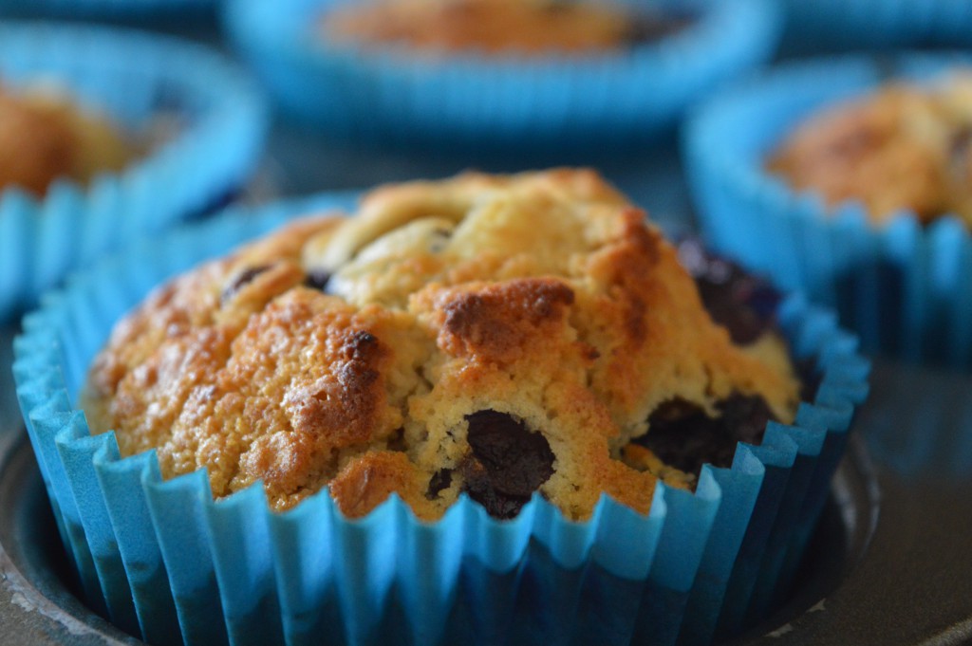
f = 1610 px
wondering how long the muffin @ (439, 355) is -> 2.3 inches
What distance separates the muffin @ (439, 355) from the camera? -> 5.4 inches
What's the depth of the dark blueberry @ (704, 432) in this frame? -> 5.5 inches
